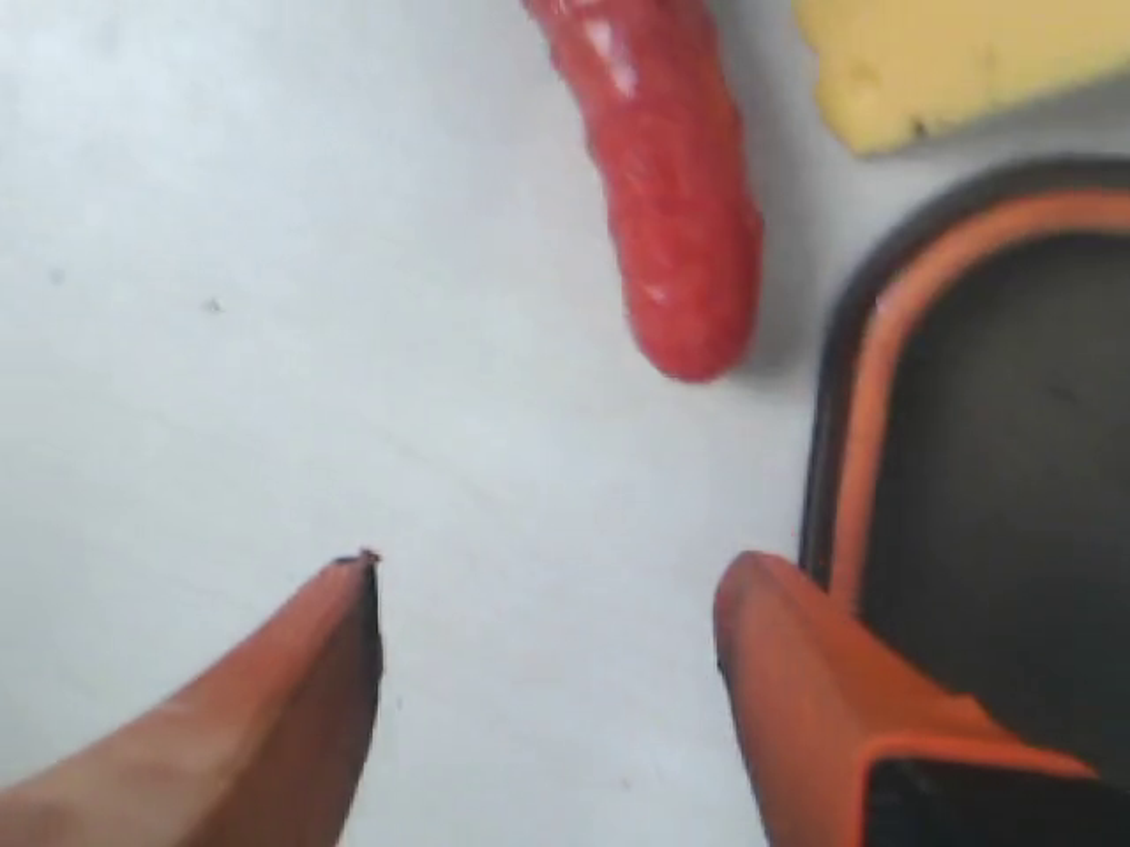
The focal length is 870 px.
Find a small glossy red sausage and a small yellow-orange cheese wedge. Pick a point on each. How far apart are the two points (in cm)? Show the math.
Small glossy red sausage: at (664, 196), depth ~ 15.0 cm
Small yellow-orange cheese wedge: at (936, 62), depth ~ 15.0 cm
Offset in the image plane ~ 5.2 cm
Depth offset = 15.0 - 15.0 = 0.0 cm
Straight-line distance = sqrt(offset in the image plane**2 + depth offset**2) = sqrt(5.2**2 + 0.0**2) = 5.2 cm
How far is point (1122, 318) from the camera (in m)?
0.165
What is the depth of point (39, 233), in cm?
20.9
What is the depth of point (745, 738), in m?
0.109
